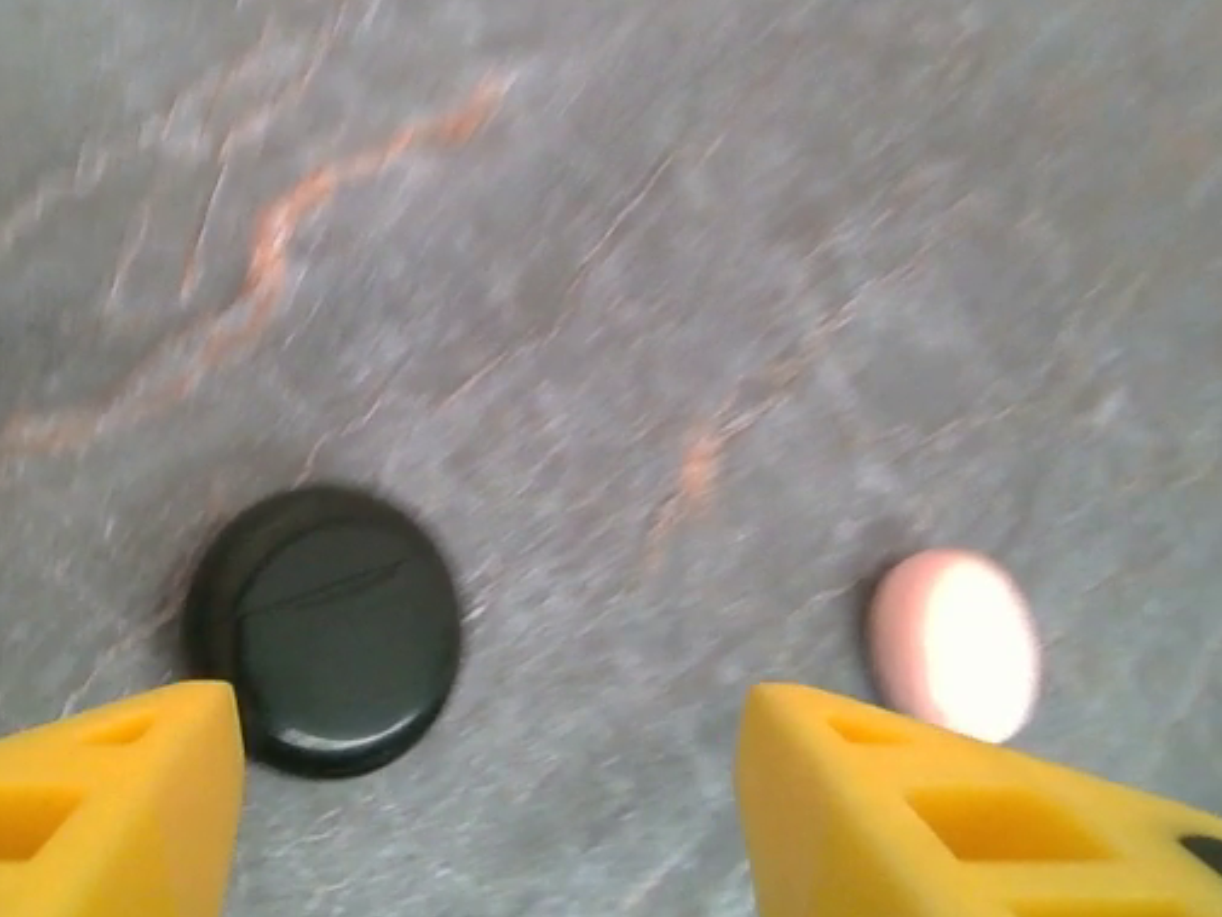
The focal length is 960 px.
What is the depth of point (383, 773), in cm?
17.2
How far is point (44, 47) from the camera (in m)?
0.177
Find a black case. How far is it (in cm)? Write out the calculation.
Pixel: (320, 625)
Edges: (242, 513), (413, 745)
Size in the image = √((413 − 242)² + (745 − 513)²) = 288 px
True size ≈ 4.8 cm
Depth = focal length × true size / size in the image = 960 × 4.8 / 288 = 16.0 cm
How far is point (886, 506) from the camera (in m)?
0.264
